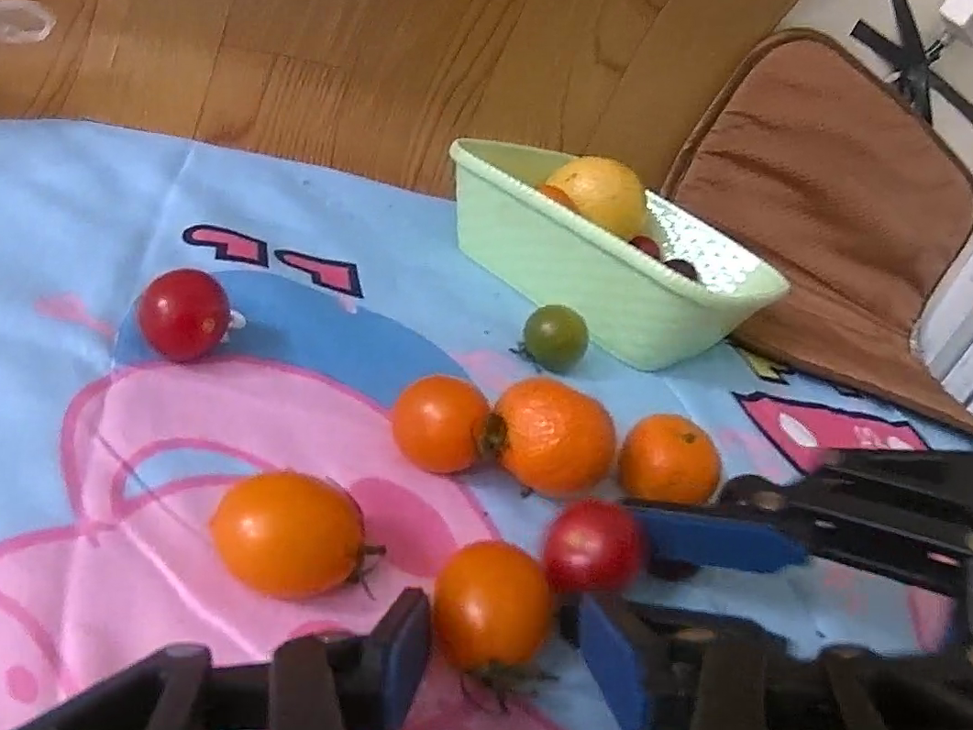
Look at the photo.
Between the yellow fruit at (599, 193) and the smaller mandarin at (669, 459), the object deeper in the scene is the yellow fruit.
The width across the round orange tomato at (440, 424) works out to 0.030 m.
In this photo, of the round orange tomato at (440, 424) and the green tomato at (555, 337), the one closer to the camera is the round orange tomato.
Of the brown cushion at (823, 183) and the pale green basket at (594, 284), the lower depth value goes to the pale green basket.
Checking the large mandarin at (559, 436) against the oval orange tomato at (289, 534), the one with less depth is the oval orange tomato.
